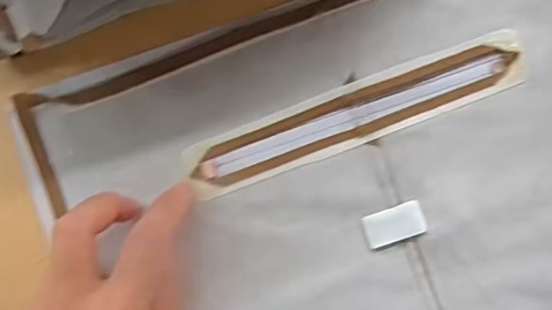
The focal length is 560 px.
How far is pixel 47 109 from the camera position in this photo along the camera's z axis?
0.329 m

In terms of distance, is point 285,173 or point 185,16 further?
point 185,16

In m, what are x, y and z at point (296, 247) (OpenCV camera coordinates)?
(0.012, 0.053, 0.313)

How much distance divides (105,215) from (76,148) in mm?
59

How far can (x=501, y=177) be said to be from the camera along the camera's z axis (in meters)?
0.303

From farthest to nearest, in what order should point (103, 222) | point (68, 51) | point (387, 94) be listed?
point (68, 51) → point (387, 94) → point (103, 222)

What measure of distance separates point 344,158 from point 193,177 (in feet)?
0.281

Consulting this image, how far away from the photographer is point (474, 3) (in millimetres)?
315

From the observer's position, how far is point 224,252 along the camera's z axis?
1.034ft

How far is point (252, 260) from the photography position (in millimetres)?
314

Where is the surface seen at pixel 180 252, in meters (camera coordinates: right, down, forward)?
(-0.052, 0.055, 0.313)

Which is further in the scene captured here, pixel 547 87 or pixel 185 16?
pixel 185 16

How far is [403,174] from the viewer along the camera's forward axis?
30.9 centimetres

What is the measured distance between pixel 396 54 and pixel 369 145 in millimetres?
53

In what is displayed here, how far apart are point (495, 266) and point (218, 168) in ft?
0.539

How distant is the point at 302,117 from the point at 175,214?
89 millimetres

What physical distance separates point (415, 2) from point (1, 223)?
27.4 cm

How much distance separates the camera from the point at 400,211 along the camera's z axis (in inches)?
12.00

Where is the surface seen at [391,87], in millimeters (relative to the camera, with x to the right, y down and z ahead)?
(66, -37, 315)

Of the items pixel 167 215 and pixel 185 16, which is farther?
pixel 185 16

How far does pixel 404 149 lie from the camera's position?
0.310 metres

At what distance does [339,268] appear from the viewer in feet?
1.010

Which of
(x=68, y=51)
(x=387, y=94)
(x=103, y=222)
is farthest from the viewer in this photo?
(x=68, y=51)
